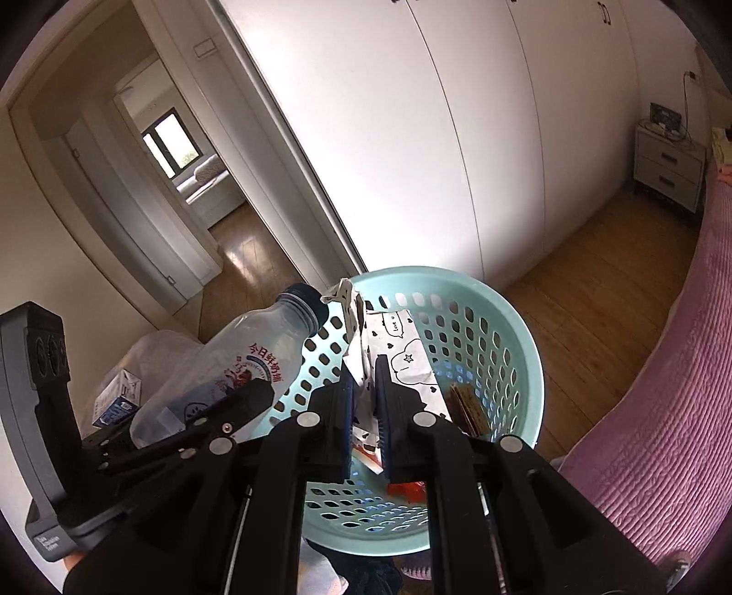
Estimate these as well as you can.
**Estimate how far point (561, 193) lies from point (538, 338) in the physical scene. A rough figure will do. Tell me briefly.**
Roughly 575 millimeters in a straight line.

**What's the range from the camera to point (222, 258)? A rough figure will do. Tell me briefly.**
That's 2560 millimeters.

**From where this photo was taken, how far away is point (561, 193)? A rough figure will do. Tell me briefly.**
Around 857 millimeters.

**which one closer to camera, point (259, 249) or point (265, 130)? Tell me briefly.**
That would be point (265, 130).

